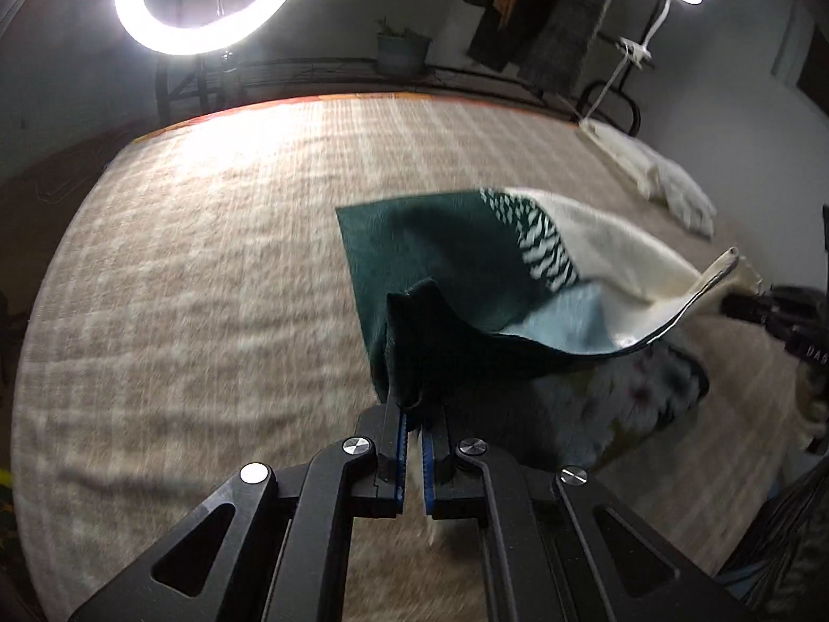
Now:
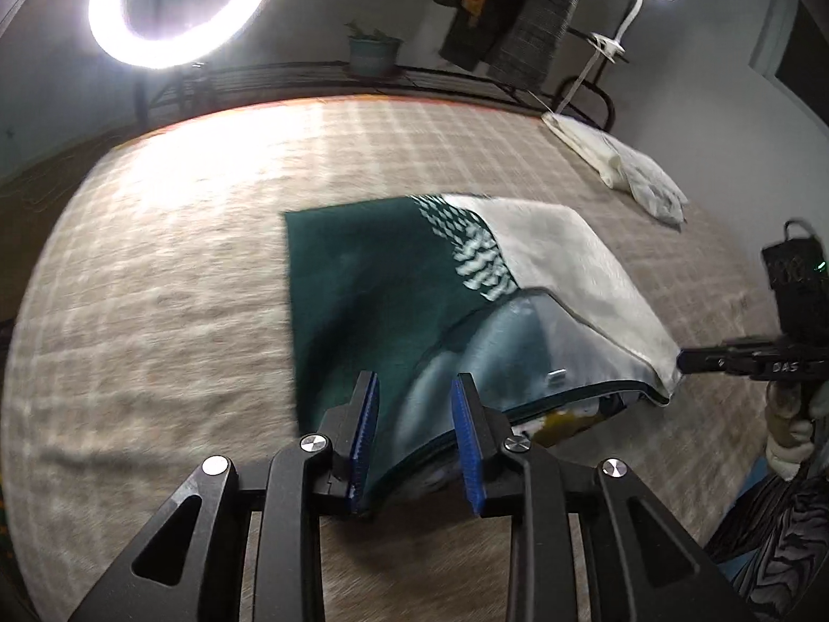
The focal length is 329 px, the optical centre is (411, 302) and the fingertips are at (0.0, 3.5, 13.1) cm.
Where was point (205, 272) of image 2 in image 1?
[247, 277]
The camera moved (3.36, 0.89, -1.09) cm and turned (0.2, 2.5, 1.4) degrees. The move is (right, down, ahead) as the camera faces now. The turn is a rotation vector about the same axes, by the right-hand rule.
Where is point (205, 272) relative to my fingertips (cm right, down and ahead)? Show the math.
In image 1: (247, 277)
Lens distortion: too large to triangulate
Depth by eye ≈ 21.0 cm
Right of the camera ≈ -15.4 cm
Down from the camera ≈ -2.3 cm
Offset = (right, down, depth) − fingertips = (-15.4, -2.3, 21.0) − (0.0, 3.5, 13.1) = (-15.4, -5.8, 7.9) cm
Between the fingers? no
